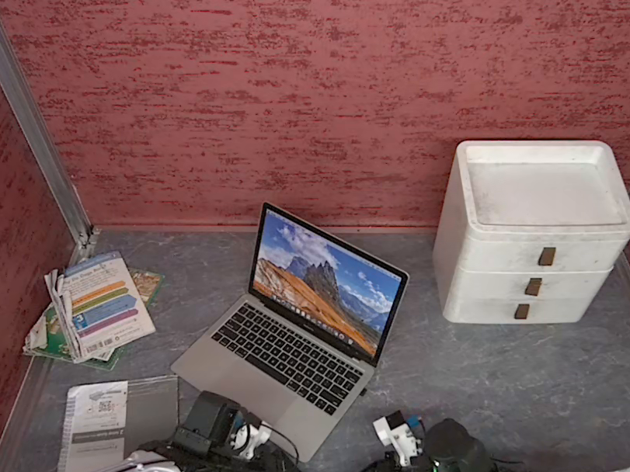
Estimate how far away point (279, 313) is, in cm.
107.1
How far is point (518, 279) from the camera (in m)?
0.98
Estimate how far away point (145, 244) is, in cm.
120.6
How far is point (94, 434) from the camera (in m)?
0.92
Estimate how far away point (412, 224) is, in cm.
127.2
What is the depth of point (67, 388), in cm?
96.4
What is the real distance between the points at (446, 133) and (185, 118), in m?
0.50
